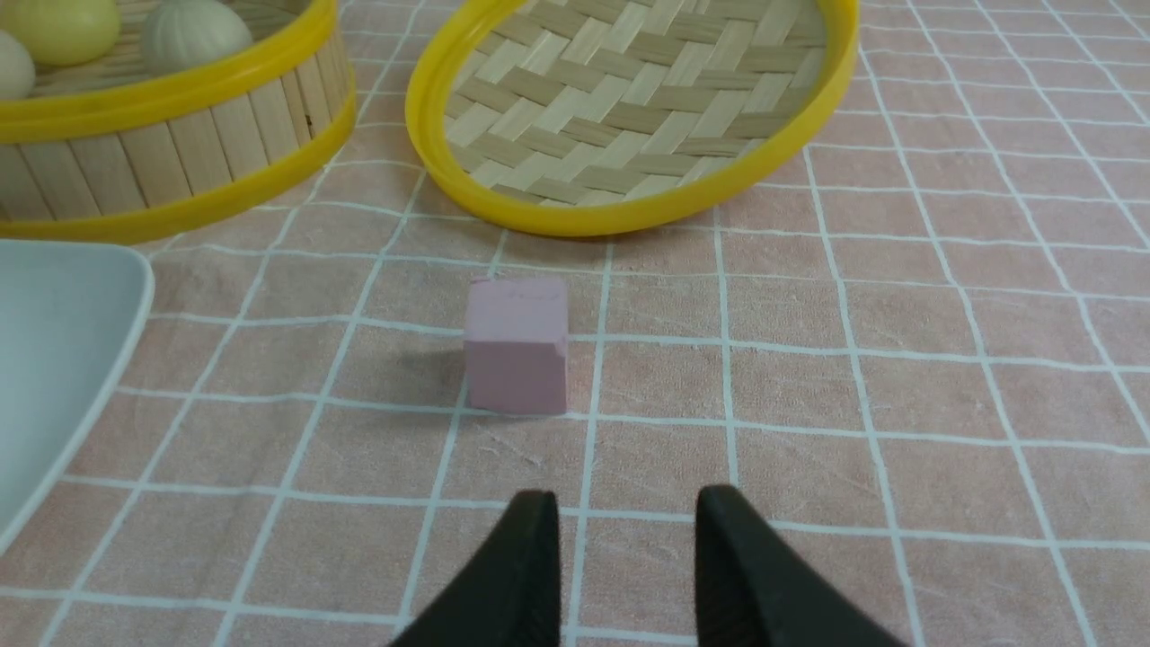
The pink cube is how far from the camera?
Seen from the camera, the pink cube lies at a depth of 27.3 centimetres.
The pink cube less wide than 1 centimetre? Reply YES or NO.
NO
longest dimension the pink cube
The span of the pink cube along its longest direction is 4.6 centimetres.
